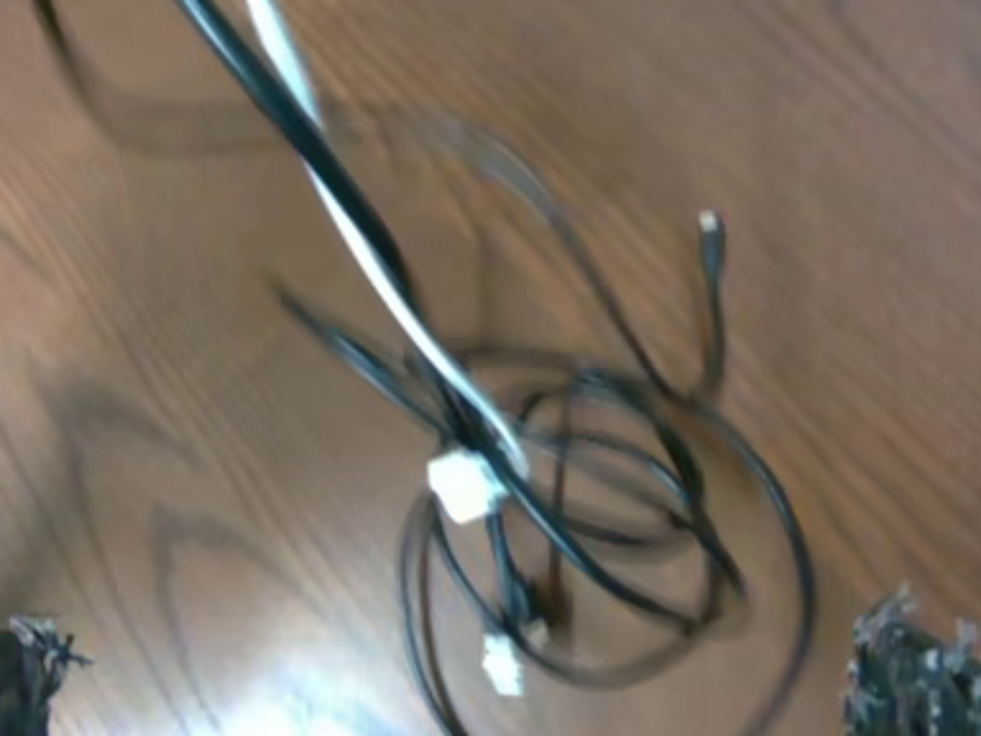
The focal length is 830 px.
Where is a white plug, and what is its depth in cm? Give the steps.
Location: (466, 491)
Edge pixels: (444, 453), (485, 515)
Size in the image = √((485 - 444)² + (515 - 453)²) = 74 px
Physical size ≈ 3.5 cm
Depth = focal length × physical size / size in the image = 830 × 3.5 / 74 = 39.3 cm
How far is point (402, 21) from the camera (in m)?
0.48
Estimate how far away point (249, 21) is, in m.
0.50
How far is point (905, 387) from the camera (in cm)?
38.2
